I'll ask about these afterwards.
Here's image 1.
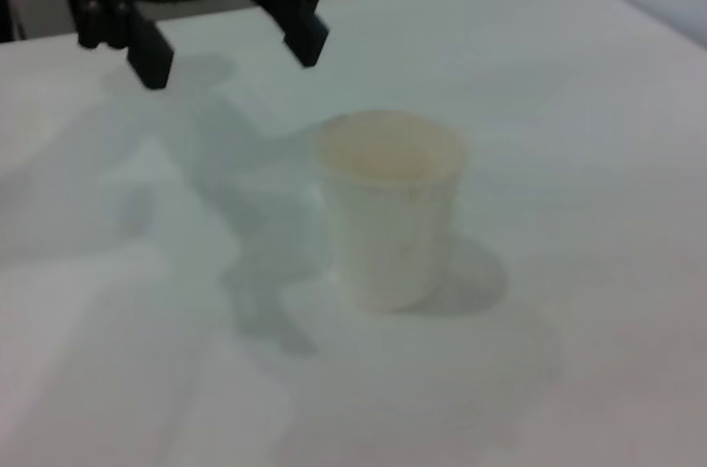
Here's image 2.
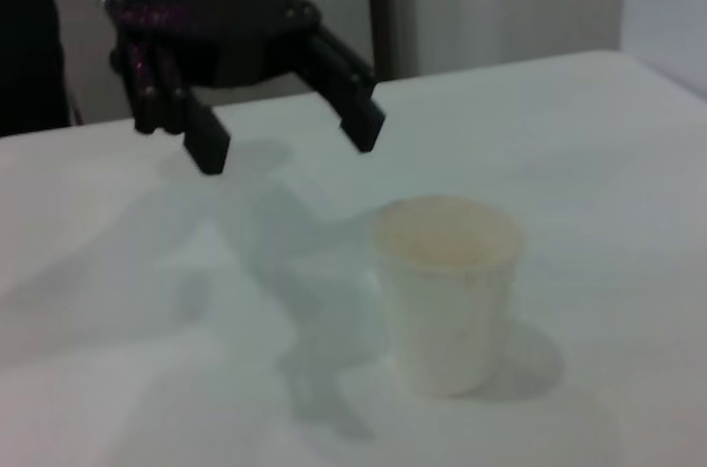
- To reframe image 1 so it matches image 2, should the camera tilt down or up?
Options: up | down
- up
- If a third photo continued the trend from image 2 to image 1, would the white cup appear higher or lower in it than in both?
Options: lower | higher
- higher
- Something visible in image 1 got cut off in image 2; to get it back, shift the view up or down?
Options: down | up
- down
